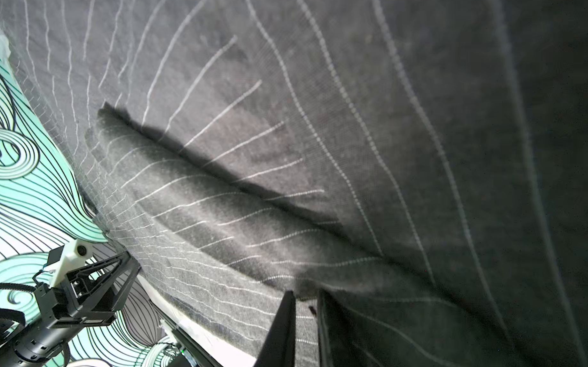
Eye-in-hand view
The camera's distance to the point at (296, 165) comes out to 74 millimetres.
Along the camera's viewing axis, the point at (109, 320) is 377 millimetres out.
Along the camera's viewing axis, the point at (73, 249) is 394 millimetres out.
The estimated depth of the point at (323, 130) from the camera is 59 millimetres.
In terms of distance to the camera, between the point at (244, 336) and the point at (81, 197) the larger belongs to the point at (81, 197).
